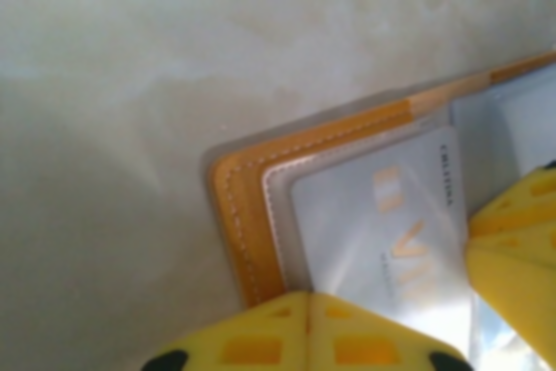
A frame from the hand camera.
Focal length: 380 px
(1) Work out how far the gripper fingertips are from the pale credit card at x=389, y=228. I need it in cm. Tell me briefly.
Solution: The fingertips are 3.0 centimeters from the pale credit card at x=389, y=228.
